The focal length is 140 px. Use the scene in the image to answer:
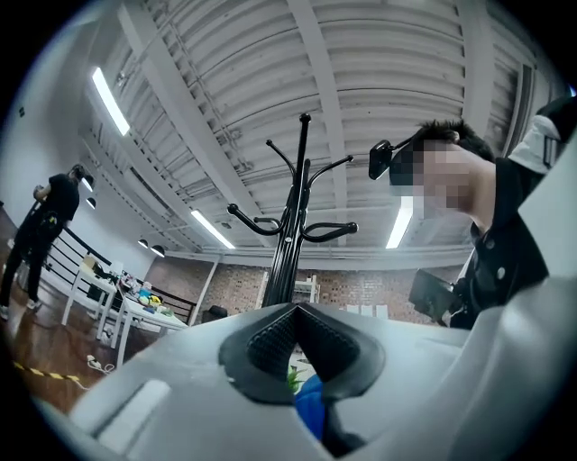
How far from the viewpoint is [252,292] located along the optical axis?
3.11 metres

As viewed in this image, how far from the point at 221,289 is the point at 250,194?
276.7cm

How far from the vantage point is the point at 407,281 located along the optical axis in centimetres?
224.8

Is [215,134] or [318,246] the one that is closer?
[215,134]

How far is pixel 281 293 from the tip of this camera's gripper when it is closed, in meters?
0.12

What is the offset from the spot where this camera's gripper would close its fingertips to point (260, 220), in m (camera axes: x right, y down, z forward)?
(-0.130, -0.108, 0.362)

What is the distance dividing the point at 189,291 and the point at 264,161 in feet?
14.34

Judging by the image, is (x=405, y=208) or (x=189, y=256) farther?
(x=189, y=256)

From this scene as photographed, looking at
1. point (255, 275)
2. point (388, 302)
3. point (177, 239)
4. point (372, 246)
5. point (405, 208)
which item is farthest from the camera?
point (177, 239)

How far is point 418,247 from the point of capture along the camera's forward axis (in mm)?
2085

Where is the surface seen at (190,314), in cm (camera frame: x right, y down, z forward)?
(-285.7, 218.4, 289.0)

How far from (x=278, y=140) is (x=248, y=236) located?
8.351ft

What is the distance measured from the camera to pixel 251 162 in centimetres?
184.7

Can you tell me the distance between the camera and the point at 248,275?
342.6 centimetres

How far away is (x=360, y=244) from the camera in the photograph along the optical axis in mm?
2912

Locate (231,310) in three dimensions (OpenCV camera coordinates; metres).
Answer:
(-1.565, 1.851, 2.943)

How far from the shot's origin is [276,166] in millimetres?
1851

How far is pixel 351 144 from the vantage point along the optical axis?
1408mm

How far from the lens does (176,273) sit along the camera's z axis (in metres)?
4.11

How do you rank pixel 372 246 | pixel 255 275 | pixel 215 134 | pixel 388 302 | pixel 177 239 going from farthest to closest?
1. pixel 177 239
2. pixel 255 275
3. pixel 372 246
4. pixel 388 302
5. pixel 215 134

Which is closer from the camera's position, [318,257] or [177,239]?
[318,257]

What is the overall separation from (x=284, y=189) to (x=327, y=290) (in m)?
2.15

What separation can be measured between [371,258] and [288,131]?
2786 millimetres

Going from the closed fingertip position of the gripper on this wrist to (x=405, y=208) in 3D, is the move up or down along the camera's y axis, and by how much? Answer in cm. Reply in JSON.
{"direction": "up", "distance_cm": 36.1}

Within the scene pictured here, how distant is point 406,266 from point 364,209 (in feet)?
6.25

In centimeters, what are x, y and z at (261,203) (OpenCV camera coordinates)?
(-64.8, -61.6, 255.2)

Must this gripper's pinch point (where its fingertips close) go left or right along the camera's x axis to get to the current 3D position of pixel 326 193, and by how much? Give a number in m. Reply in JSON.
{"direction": "right", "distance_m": 0.510}
